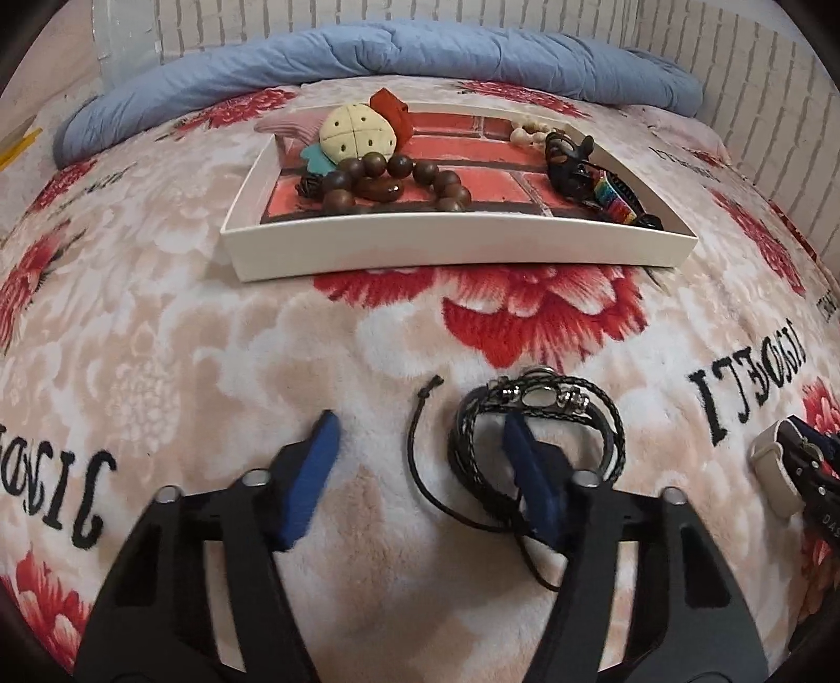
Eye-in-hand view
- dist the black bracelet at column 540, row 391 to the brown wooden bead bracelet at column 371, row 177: 17.6cm
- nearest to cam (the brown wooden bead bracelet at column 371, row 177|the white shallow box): the white shallow box
